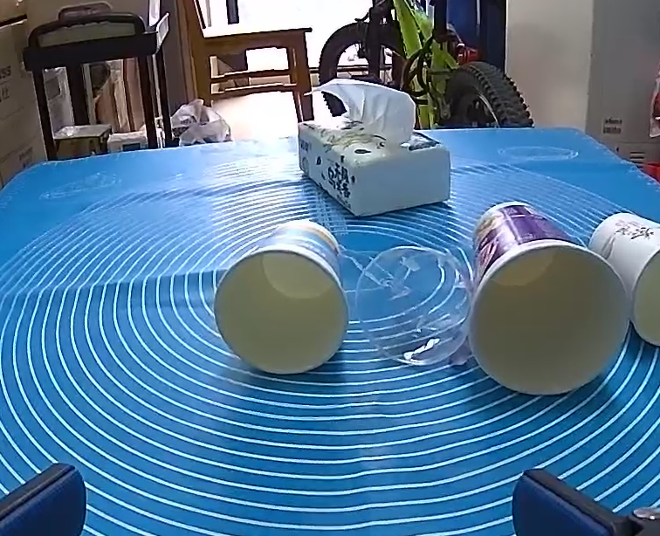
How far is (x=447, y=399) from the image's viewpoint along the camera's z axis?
1.064 feet

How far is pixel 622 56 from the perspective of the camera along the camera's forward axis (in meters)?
1.42

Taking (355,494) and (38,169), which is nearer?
(355,494)

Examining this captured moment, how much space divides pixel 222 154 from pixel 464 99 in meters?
0.51

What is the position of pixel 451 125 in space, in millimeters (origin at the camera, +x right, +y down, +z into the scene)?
(217, -256, 1132)

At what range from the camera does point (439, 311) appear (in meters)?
0.40

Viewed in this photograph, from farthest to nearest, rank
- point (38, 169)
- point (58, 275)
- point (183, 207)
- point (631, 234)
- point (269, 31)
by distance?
point (269, 31) → point (38, 169) → point (183, 207) → point (58, 275) → point (631, 234)

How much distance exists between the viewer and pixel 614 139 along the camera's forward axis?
1.53 meters

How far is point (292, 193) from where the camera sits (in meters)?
0.59

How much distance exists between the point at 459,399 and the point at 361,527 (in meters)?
0.10

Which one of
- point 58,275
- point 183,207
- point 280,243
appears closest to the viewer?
point 280,243

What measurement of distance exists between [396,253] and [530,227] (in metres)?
0.14

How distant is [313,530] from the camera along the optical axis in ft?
0.82

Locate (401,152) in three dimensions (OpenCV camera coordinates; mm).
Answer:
(58, -94, 523)

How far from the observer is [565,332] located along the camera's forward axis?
309mm

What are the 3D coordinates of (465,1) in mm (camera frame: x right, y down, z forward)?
(487, -957, 2163)

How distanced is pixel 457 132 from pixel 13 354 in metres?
0.56

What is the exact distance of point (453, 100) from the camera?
1118mm

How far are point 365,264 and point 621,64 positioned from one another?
4.209 feet

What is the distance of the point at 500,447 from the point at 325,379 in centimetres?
10.2

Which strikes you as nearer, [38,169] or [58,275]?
[58,275]

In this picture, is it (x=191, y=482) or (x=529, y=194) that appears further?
(x=529, y=194)

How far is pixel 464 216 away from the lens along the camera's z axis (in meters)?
0.53
